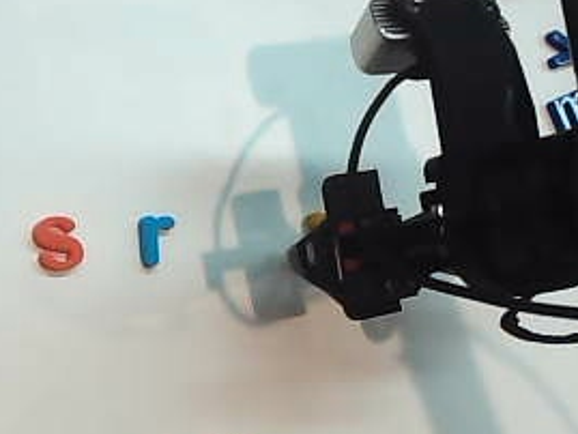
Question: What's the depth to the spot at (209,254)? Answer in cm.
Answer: 46.0 cm

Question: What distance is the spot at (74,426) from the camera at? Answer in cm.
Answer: 40.2 cm

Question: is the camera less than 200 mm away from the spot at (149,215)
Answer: no

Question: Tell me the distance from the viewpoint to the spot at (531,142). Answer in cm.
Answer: 38.2 cm

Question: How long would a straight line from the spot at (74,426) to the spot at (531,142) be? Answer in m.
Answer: 0.216 m

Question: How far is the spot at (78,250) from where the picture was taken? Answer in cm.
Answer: 42.1 cm

